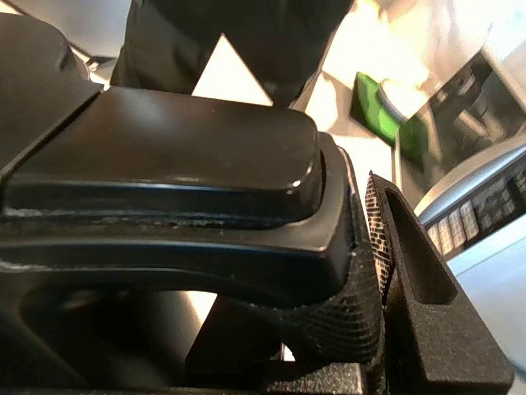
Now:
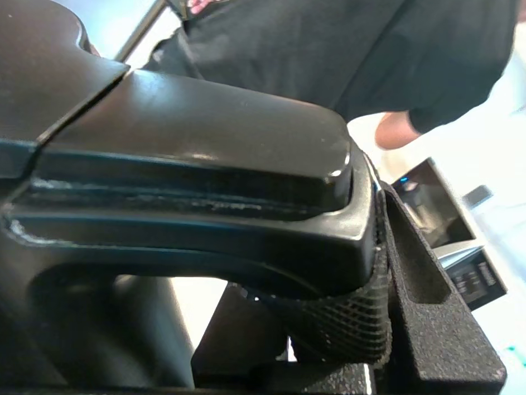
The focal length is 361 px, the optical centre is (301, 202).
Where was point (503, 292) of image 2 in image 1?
out of view
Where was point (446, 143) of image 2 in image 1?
[509, 31]
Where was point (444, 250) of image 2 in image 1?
[501, 148]
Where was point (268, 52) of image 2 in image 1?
out of view
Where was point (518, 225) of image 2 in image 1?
out of view
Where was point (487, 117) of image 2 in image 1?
out of view
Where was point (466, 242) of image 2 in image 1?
out of view
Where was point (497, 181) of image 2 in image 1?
out of view
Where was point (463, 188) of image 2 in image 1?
out of view
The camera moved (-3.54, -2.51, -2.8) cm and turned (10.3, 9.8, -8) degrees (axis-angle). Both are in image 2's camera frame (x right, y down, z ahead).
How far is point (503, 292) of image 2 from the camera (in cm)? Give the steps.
In image 1: out of view, so can't triangulate
Depth by eye ≈ 45.0 cm
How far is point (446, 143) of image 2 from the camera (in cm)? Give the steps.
In image 1: (509, 31)
Lens distortion: small
With the camera's turn undone = (509, 31) rotated by (-10.3, -9.8, 8) degrees = (439, 137)
Shift in x = 439 - 446 = -7 px, too small to triangulate
Depth by eye ≈ 150.9 cm
